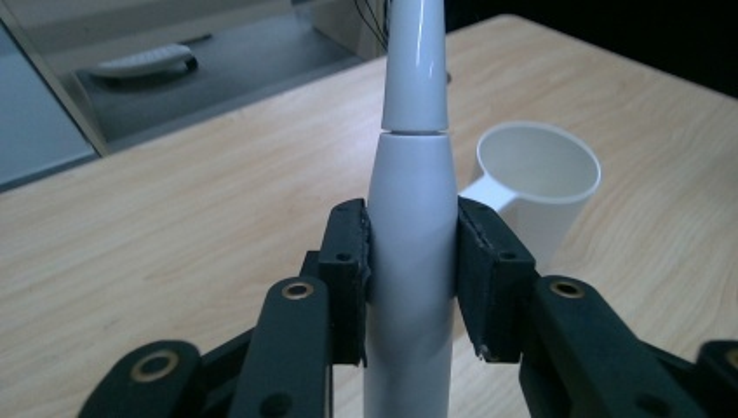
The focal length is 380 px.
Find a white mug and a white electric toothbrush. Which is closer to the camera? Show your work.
White mug: at (536, 169), depth ~ 28.0 cm
White electric toothbrush: at (411, 202), depth ~ 8.9 cm
Compare the depths: 8.9 < 28.0
Answer: white electric toothbrush
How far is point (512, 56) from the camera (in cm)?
53.1
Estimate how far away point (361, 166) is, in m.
0.382
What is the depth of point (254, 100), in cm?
158.0
